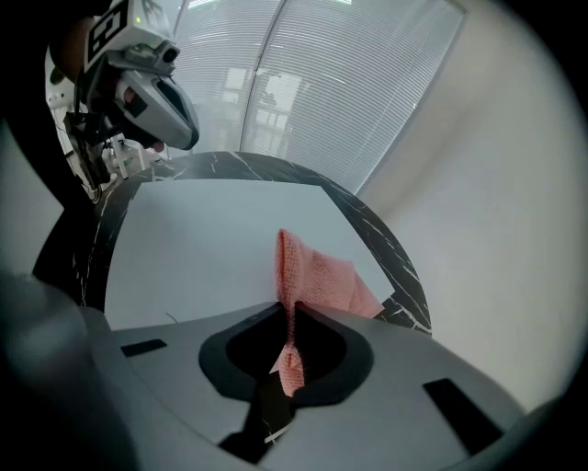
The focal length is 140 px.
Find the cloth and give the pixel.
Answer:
(317, 271)

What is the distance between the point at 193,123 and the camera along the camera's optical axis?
10.2cm

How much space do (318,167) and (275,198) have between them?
0.972 metres

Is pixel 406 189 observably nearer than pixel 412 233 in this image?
No

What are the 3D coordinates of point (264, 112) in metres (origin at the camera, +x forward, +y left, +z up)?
(0.814, 0.221, 0.896)

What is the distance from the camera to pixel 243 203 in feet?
0.578

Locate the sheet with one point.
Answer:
(212, 240)

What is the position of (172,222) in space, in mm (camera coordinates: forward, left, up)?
(122, 133, 13)

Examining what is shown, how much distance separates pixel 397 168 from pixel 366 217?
31.74 inches

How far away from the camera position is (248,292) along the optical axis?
11.2cm

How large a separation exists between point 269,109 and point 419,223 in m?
1.253

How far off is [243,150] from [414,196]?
138.1 centimetres

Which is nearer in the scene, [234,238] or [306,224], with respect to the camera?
[234,238]

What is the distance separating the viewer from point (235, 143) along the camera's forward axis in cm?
102.0

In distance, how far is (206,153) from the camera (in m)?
0.340

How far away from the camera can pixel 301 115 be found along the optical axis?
0.787 metres

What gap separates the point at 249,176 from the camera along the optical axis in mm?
329

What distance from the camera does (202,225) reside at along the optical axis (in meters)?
0.135

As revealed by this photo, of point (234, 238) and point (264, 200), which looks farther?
point (264, 200)
